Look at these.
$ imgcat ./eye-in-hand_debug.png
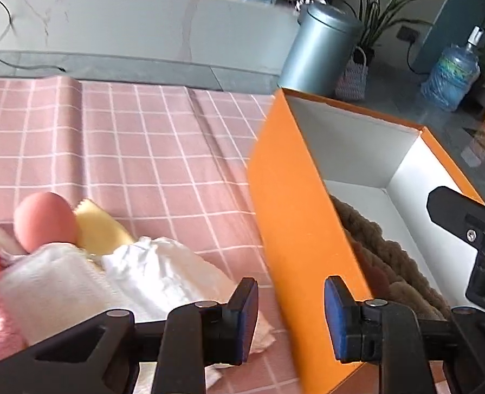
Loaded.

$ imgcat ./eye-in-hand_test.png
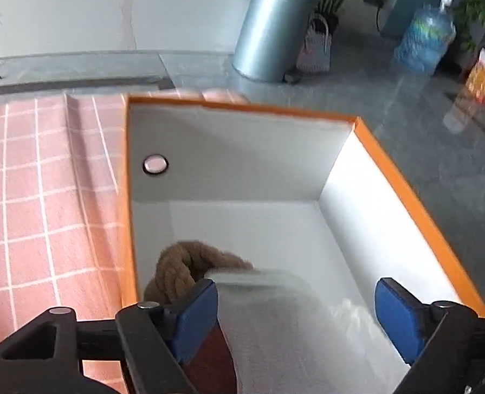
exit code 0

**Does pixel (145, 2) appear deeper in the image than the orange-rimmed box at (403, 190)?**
Yes

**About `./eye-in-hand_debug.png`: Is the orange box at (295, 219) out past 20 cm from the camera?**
Yes

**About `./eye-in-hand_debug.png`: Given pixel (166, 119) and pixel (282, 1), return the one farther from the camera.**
Pixel (282, 1)

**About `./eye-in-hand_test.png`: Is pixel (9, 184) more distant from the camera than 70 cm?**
No

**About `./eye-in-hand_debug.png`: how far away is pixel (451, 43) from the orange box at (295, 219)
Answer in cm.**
256.9 cm

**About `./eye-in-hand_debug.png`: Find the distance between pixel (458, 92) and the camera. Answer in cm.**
225.4 cm

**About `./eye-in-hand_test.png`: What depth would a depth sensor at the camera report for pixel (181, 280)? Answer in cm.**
25.8 cm

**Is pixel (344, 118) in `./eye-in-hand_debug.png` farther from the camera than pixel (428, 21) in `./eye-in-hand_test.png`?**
No

